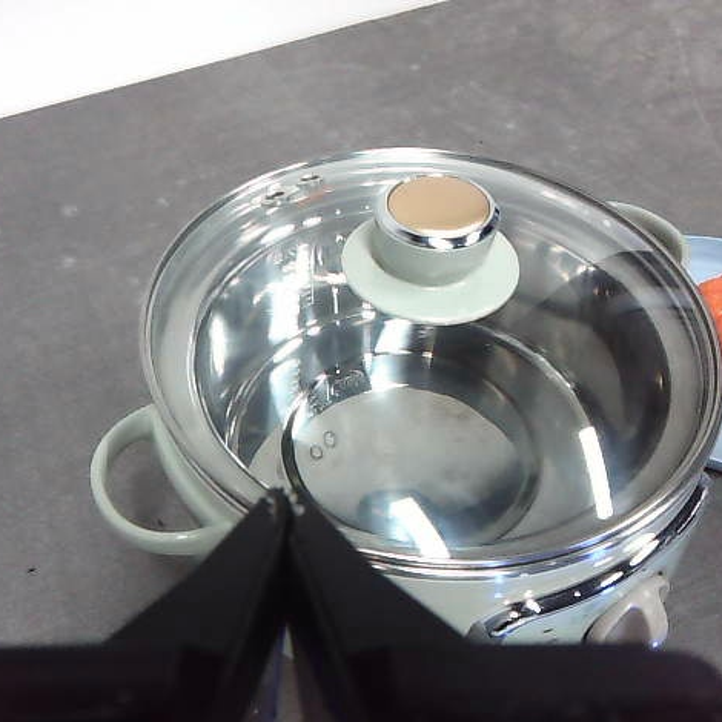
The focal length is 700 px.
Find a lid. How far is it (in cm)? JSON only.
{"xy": [480, 300], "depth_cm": 25.8}
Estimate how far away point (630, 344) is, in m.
0.32
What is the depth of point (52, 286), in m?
0.55
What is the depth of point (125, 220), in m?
0.60
